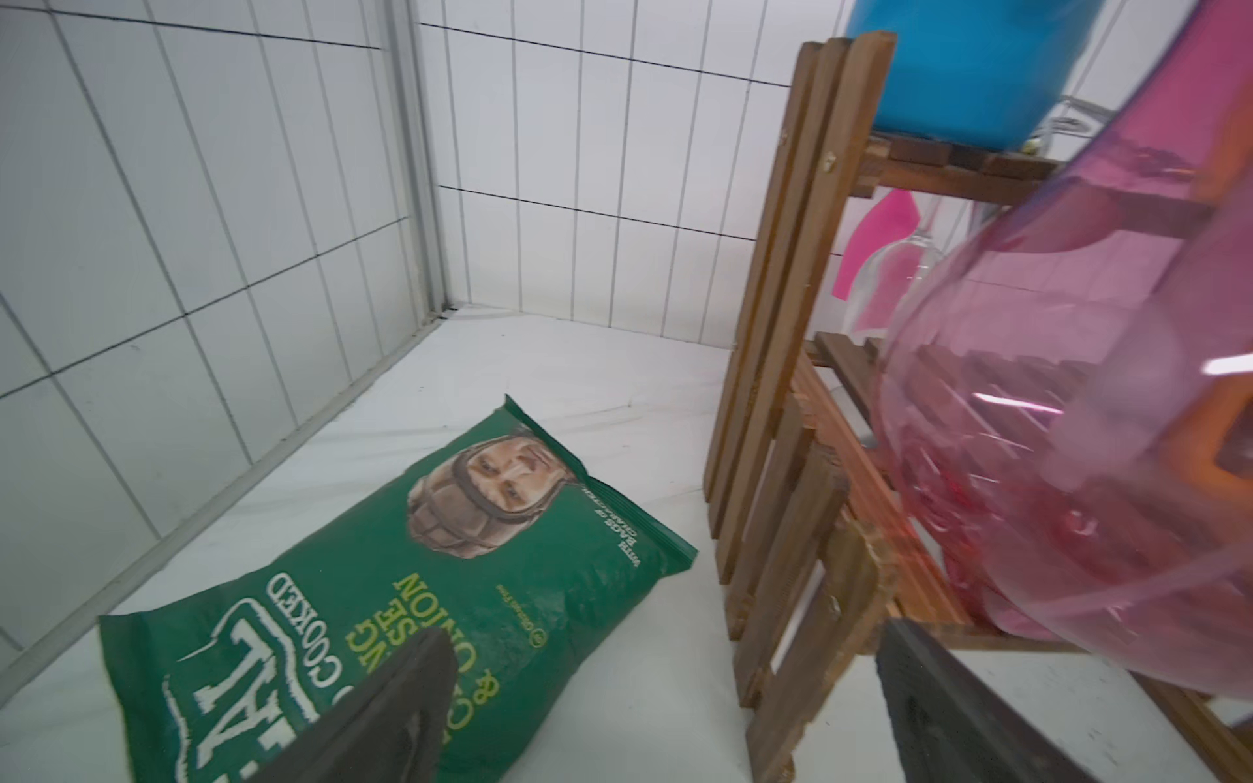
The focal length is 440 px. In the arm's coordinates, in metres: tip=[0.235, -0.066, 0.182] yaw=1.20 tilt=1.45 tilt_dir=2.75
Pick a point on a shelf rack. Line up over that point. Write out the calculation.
Shelf rack: at (774, 379)
Going straight down, the gripper lands: below the image
Gap right in the image: about 0.069 m
Gap up in the image: about 0.130 m
Image right, in the arm's axes = (cos(yaw), sin(yaw)) = (cos(1.20), sin(1.20)) = (0.362, 0.932)
Image up, in the arm's axes = (-sin(yaw), cos(yaw)) = (-0.932, 0.362)
Move = gap right * image right + gap up * image up = 0.069 * (0.362, 0.932) + 0.130 * (-0.932, 0.362) = (-0.096, 0.111) m
Target = tip + move = (0.235, -0.066) + (-0.096, 0.111) = (0.139, 0.045) m
Distance to move = sqrt((-0.096)^2 + 0.111^2) = 0.147 m
Already lined up (within 0.02 m)? 0.147 >= 0.02, so no
